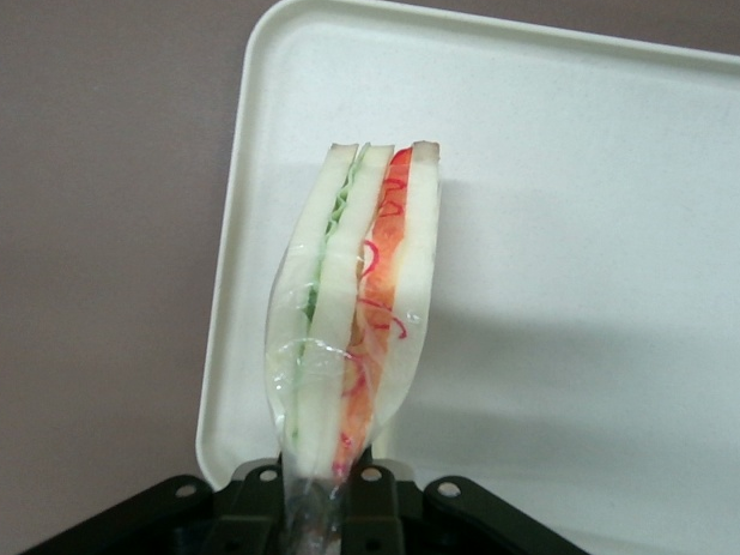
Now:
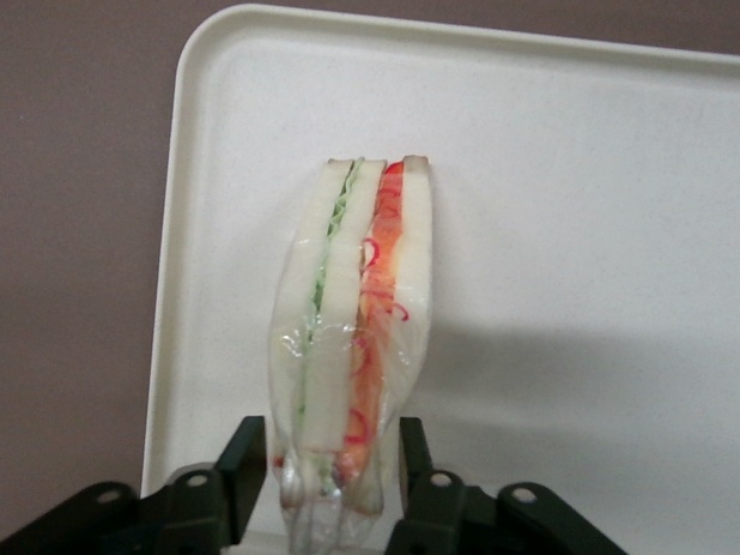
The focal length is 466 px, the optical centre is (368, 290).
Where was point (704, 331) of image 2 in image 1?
[713, 312]
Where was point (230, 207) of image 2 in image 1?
[287, 180]
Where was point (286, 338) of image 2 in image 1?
moved
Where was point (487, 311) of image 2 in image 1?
[518, 285]
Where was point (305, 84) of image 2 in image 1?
[363, 68]
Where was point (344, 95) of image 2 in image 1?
[398, 80]
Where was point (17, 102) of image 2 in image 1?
[93, 73]
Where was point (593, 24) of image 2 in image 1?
[633, 24]
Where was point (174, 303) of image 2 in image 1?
[232, 266]
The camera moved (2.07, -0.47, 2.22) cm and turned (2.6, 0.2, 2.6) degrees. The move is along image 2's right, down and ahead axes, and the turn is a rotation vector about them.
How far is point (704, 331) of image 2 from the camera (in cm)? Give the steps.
Match in image 1: (713, 312)
Lens distortion: small
With the camera's turn undone = (713, 312) rotated by (-2.6, -0.2, -2.6) degrees = (712, 318)
Shift in y = 318 - 331 = -13 px
Pixels from centre = 318 - 290 = 28 px
Depth = (focal length * move down - pixels from centre * move ahead) / shift = (466 * (-0.47) - 28 * 2.22) / (-13) = (-219.02 - 62.16) / (-13) = -281.18 / (-13) = 21.6 cm
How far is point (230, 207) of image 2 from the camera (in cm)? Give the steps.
Match in image 1: (287, 180)
Lens distortion: small
With the camera's turn undone = (287, 180) rotated by (-2.6, -0.2, -2.6) degrees = (282, 206)
Shift in x = 282 - 230 = 52 px
Pixels from centre = 282 - 368 = -86 px
Depth = (focal length * move right - pixels from centre * move ahead) / shift = (466 * 2.07 - (-86) * 2.22) / 52 = (964.62 - (-190.92)) / 52 = 1155.54 / 52 = 22.2 cm
